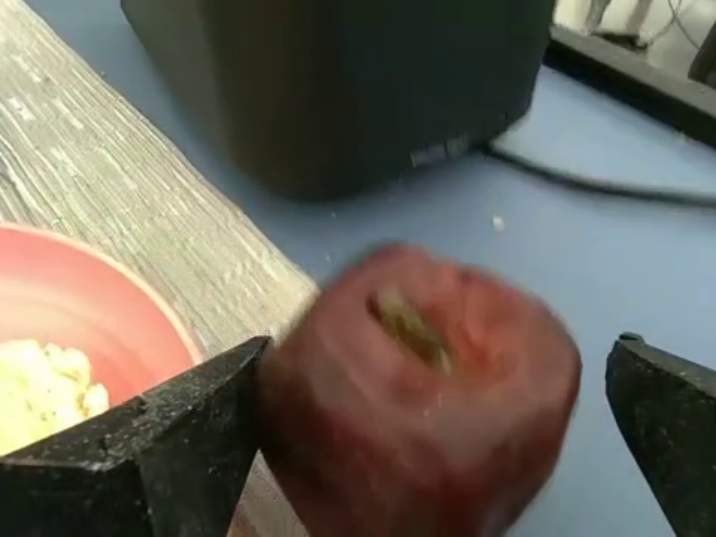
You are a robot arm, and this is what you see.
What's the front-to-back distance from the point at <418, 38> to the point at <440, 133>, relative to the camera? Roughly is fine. Roughly 0.03m farther from the camera.
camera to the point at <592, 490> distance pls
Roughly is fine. Approximately 0.14m.
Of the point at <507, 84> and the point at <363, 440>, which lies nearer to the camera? Looks like the point at <363, 440>.
